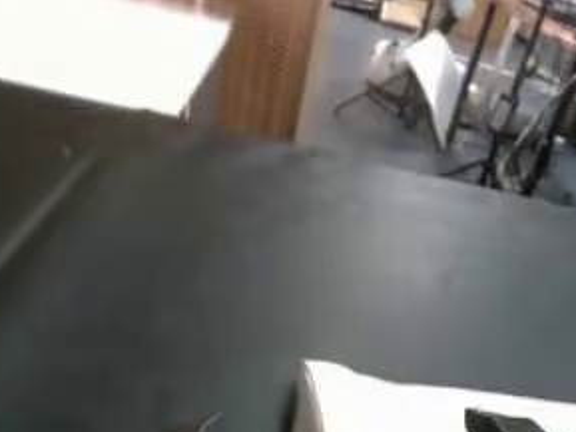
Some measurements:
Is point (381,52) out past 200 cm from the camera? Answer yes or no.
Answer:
Yes.
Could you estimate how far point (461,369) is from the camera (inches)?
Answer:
13.2 in.
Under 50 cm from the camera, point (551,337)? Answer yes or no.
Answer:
Yes.
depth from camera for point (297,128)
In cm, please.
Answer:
103.1 cm.
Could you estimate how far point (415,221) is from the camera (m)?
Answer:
0.479 m.
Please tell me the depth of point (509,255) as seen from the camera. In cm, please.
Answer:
46.1 cm.
